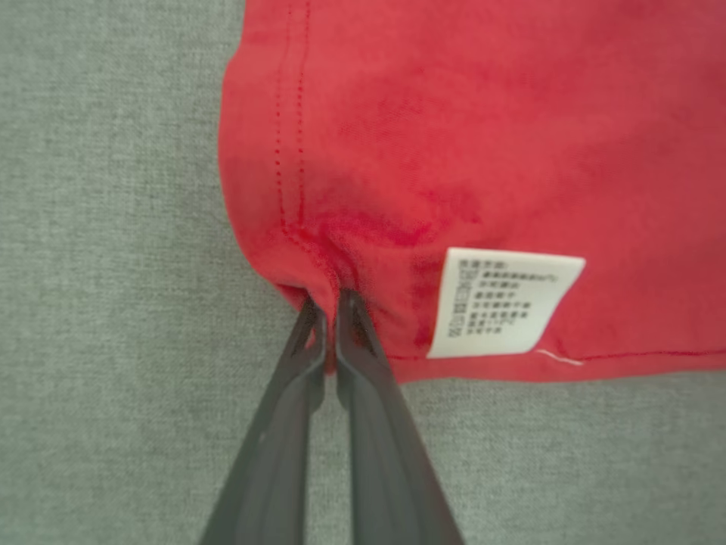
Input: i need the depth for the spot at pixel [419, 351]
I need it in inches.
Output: 4.0
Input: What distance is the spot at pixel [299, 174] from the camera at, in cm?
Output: 9.2
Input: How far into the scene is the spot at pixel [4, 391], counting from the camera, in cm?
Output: 8.5
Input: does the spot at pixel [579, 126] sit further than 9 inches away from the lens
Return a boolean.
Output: false
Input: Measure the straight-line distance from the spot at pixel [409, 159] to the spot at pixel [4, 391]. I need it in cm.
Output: 12.2
